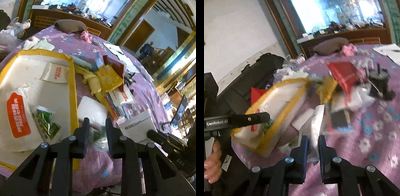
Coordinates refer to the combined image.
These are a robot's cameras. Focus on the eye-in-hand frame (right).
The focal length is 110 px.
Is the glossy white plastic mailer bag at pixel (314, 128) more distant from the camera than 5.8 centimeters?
Yes
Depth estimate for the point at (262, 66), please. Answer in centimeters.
Approx. 138.6 centimeters
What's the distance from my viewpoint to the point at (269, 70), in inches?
Approx. 56.6 inches
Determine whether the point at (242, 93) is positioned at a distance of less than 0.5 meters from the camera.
No
